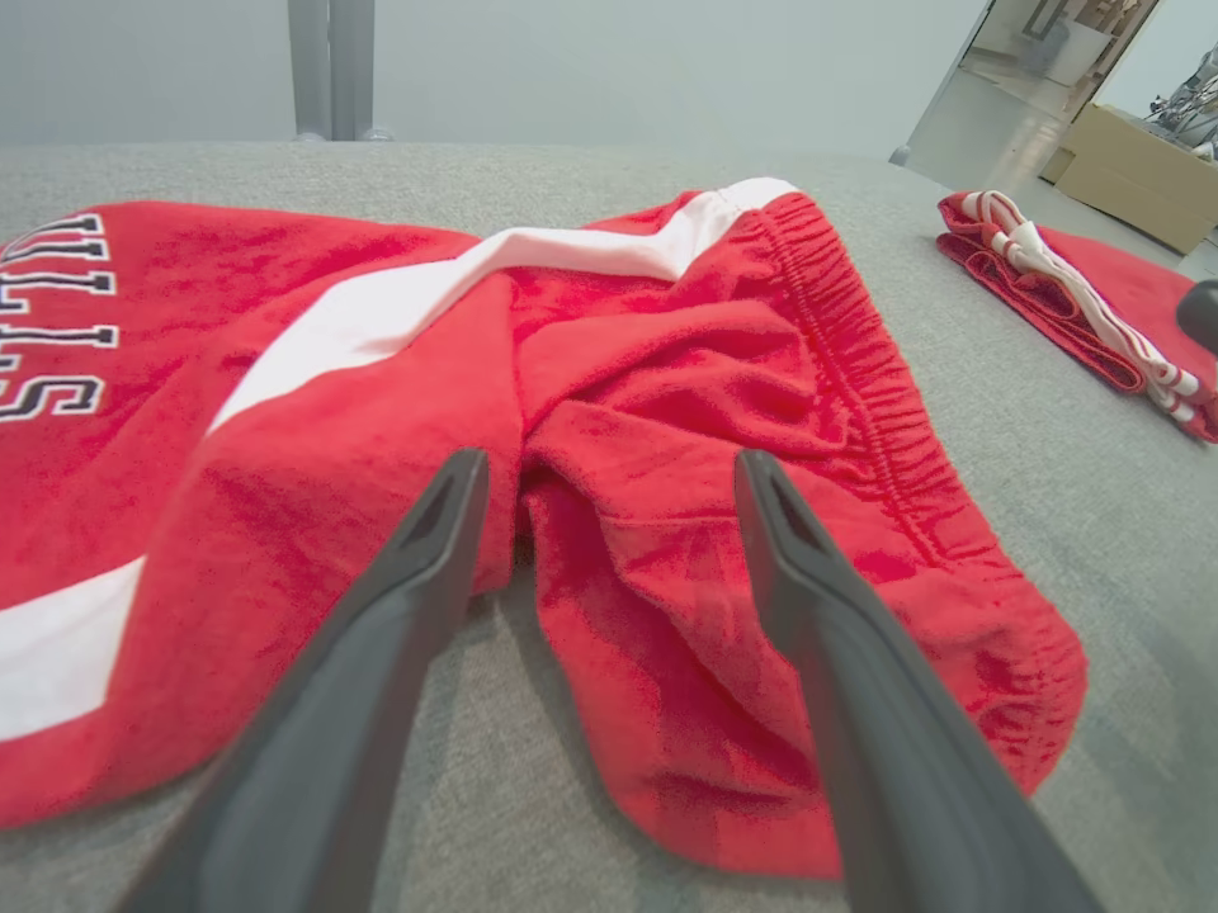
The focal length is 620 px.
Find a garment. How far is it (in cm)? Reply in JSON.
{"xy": [1094, 296], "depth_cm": 33.8}
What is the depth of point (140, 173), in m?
0.253
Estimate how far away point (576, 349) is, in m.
0.139
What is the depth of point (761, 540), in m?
0.086
